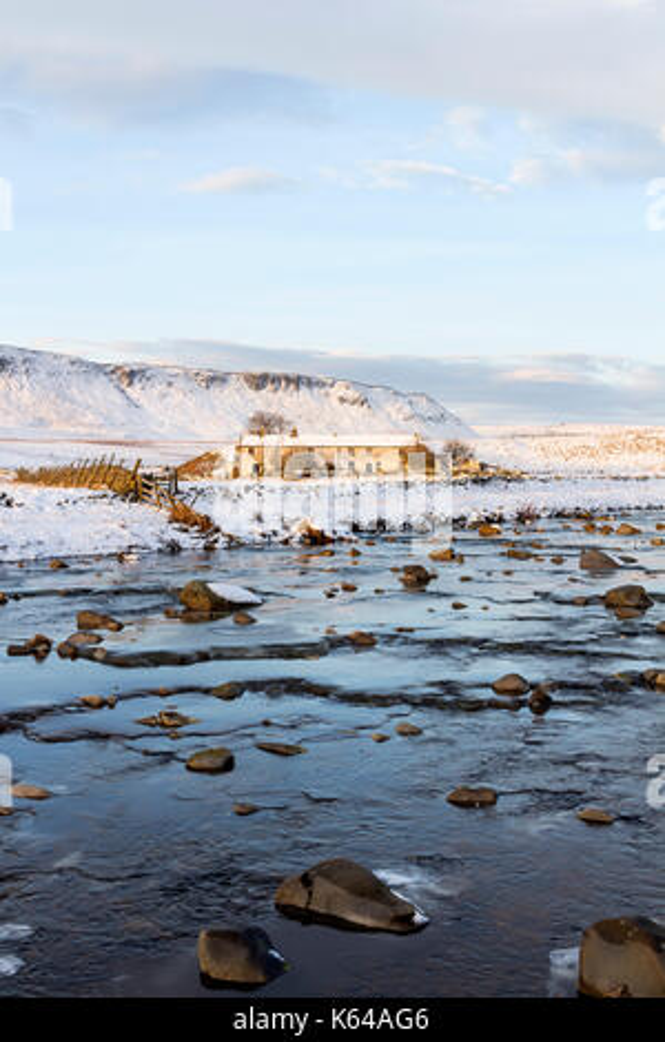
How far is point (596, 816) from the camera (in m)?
7.328
